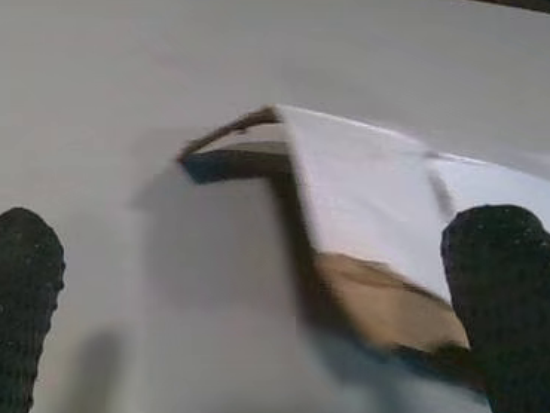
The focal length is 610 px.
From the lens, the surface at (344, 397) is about 17.3 cm away.
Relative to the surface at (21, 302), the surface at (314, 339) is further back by 10.7 cm.
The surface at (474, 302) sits 9.5 cm from the camera.
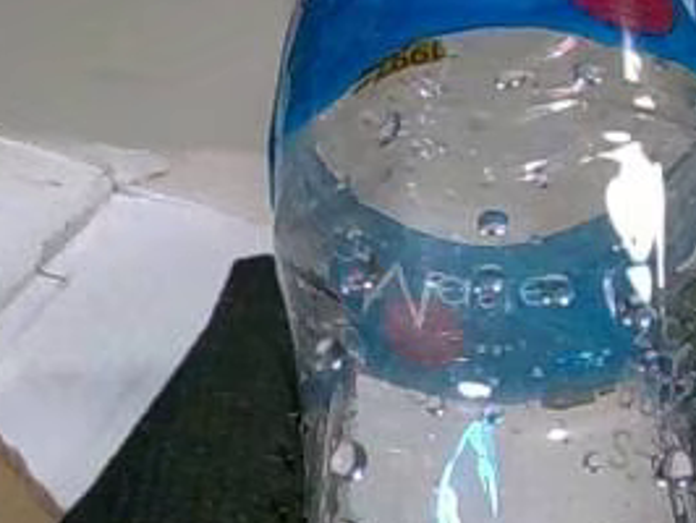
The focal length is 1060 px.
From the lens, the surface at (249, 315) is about 8.2 cm away.
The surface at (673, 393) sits 6.9 cm from the camera.
